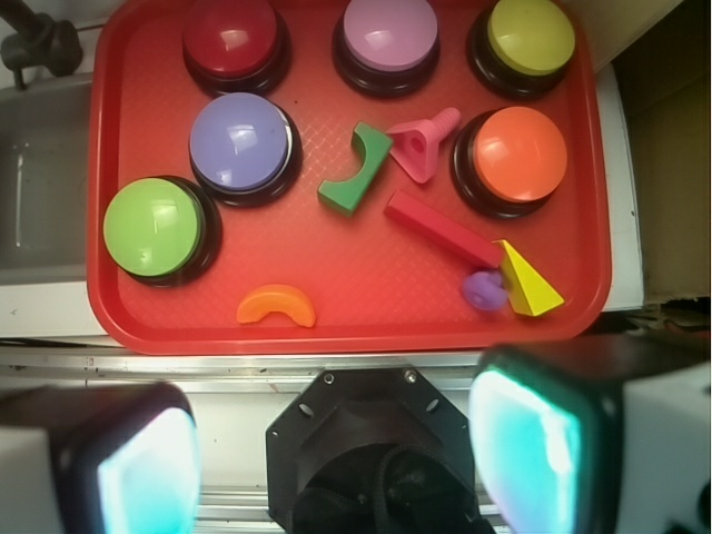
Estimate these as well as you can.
Ignore everything else; how wide is the block at (406, 210)? -> 1.9cm
What's the depth of the block at (406, 210) in this frame? -> 26.3cm
Whats the length of the block at (406, 210) -> 9.5cm
